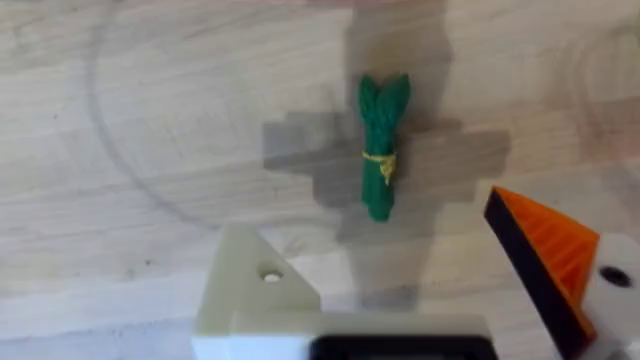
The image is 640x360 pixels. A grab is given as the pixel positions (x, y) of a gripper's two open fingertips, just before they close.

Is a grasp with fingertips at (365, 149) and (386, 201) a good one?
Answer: No

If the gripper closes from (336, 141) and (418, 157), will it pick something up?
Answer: Yes

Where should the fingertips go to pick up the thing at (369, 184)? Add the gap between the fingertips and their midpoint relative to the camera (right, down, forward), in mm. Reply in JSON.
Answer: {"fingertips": [[347, 144], [408, 149]], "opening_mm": 45, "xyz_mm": [45, -27, 268]}

